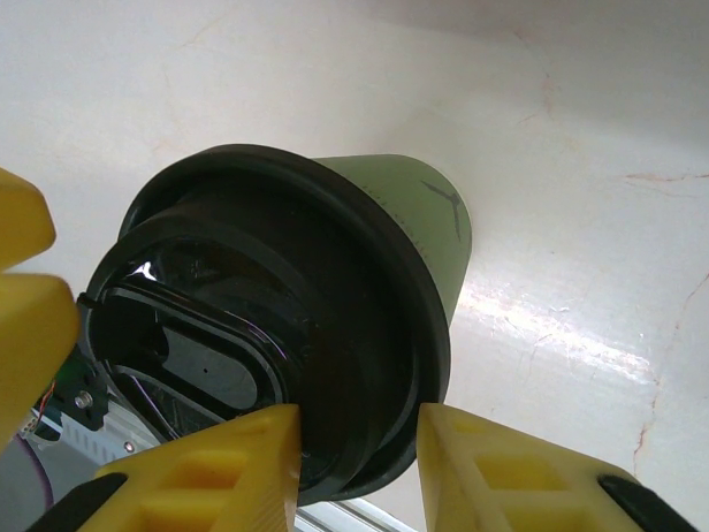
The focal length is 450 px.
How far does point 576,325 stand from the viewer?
0.595ft

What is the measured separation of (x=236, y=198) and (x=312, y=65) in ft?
0.41

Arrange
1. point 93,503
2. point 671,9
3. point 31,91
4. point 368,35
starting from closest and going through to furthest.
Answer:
point 93,503 < point 671,9 < point 368,35 < point 31,91

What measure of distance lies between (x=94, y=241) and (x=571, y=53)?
286 millimetres

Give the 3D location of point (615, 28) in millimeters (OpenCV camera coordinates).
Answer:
(84, -77, 145)

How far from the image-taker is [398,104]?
182 millimetres

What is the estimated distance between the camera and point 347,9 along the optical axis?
0.584ft

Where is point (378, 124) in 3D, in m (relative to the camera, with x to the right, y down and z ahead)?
(0.010, -0.059, 0.188)

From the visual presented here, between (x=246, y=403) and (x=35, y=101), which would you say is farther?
(x=35, y=101)

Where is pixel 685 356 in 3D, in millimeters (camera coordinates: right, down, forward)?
(124, 34, 168)

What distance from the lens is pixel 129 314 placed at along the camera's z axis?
97mm

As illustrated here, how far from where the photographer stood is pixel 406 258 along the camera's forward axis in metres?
0.09

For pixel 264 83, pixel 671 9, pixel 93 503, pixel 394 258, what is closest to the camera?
pixel 93 503

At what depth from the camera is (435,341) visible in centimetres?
8.7

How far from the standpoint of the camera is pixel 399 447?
0.10m

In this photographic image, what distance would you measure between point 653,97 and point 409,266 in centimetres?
12.1

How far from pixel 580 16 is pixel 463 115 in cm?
4.8

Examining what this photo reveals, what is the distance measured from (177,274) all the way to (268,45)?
0.14 metres

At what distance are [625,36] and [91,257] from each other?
313mm

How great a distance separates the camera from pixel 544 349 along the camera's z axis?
0.19m

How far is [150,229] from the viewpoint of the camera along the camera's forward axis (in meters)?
0.09

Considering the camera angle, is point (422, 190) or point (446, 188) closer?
point (422, 190)

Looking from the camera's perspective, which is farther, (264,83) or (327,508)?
(327,508)
